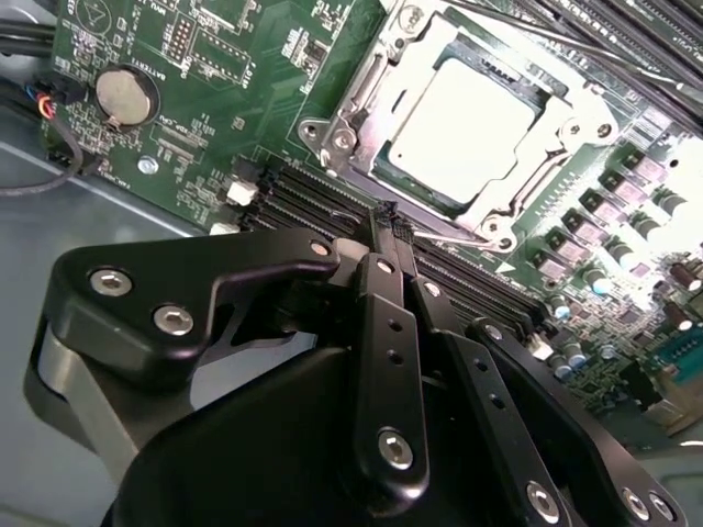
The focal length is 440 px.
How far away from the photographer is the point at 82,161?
0.172 m

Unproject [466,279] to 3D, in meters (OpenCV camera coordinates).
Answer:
(0.052, 0.008, 0.195)

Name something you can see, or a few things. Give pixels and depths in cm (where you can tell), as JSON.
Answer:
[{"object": "round coin battery", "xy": [123, 94], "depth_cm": 15.9}, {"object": "cpu cover", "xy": [353, 110], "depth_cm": 15.6}, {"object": "thin wire lever", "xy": [453, 238]}]

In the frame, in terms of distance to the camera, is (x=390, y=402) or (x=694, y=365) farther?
(x=694, y=365)

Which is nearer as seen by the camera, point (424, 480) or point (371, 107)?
point (424, 480)

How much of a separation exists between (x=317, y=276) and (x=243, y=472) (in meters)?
0.054

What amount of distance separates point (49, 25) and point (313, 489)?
19.6 cm

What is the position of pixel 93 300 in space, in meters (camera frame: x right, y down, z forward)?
(-0.040, 0.006, 0.067)

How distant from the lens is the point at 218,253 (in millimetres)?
91

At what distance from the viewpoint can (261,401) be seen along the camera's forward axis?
0.071 metres

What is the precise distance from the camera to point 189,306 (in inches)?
2.95

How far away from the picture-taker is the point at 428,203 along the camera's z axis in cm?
17.7

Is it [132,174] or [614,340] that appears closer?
[132,174]

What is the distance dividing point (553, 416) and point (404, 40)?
12.1 cm

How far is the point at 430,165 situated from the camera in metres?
0.163

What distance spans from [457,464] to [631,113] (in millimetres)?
146

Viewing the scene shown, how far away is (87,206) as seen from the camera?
172mm

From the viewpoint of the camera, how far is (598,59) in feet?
0.480
